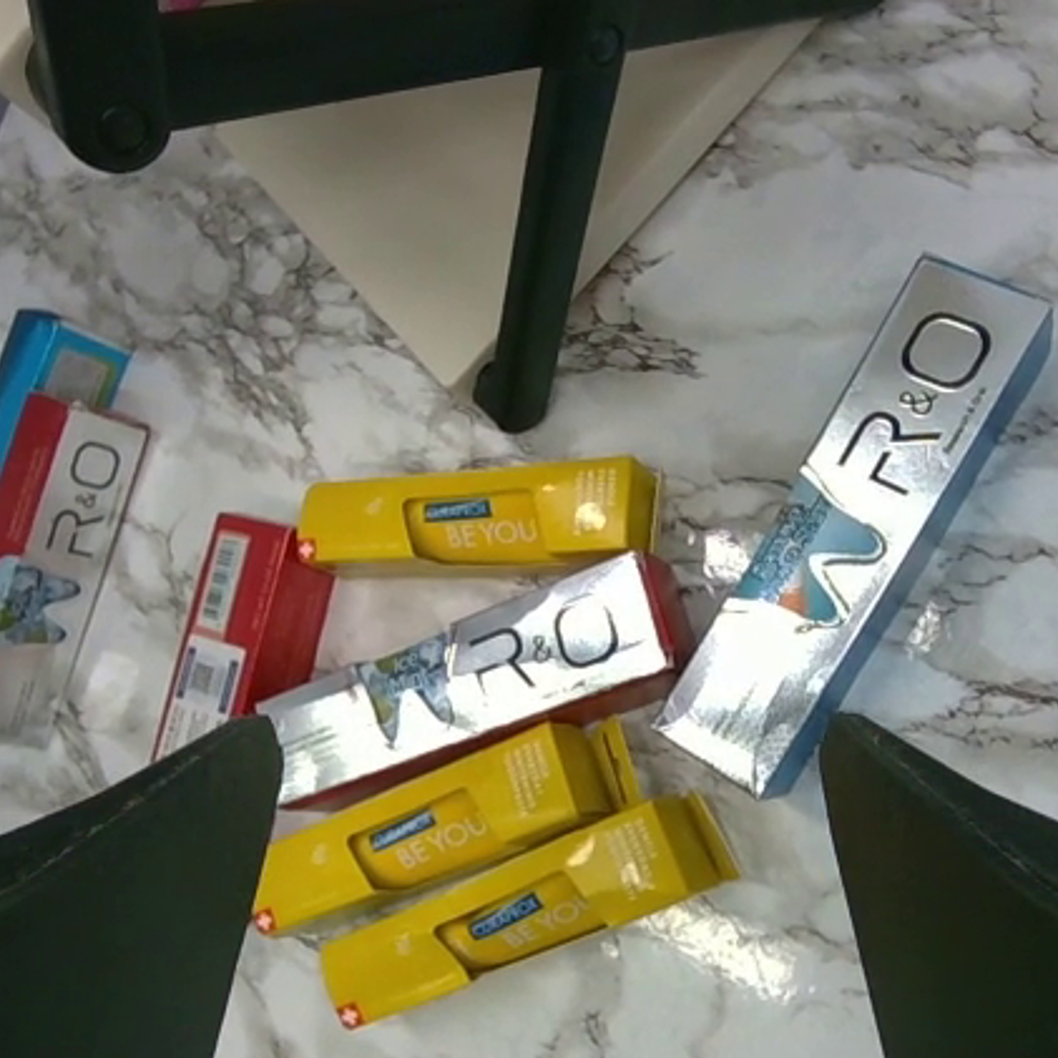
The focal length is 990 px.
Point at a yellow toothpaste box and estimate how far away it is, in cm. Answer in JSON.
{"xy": [554, 777], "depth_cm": 36.9}
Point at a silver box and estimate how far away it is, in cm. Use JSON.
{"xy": [956, 358], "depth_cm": 31.9}
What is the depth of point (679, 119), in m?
0.39
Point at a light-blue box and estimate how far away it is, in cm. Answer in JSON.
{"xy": [51, 358], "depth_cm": 52.0}
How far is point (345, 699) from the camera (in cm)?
40.6
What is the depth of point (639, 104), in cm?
40.1
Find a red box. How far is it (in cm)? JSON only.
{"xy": [257, 616], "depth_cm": 43.4}
